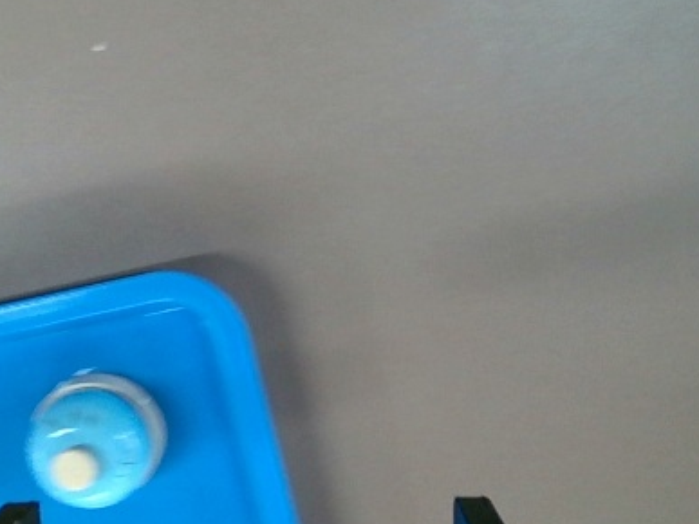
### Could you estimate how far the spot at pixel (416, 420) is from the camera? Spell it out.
Fourteen inches

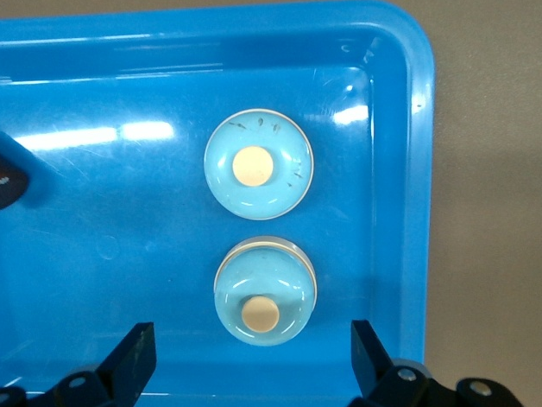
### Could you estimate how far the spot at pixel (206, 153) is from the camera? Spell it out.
Seven inches

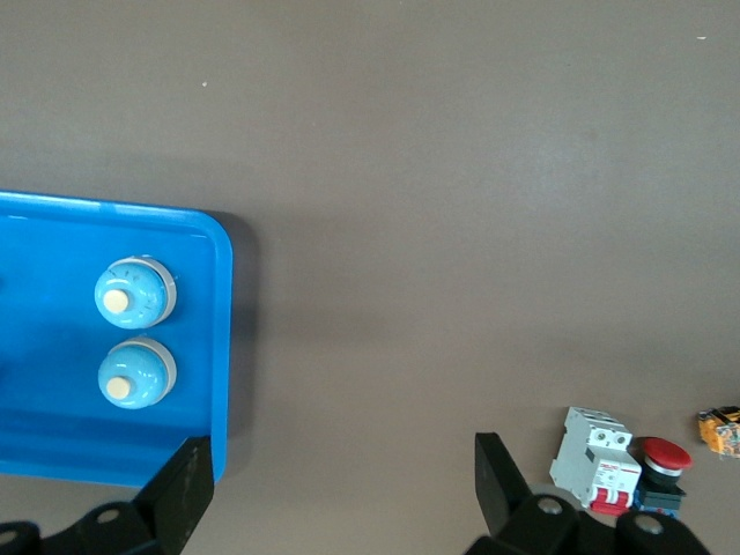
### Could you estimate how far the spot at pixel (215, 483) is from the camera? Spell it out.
Eighteen inches

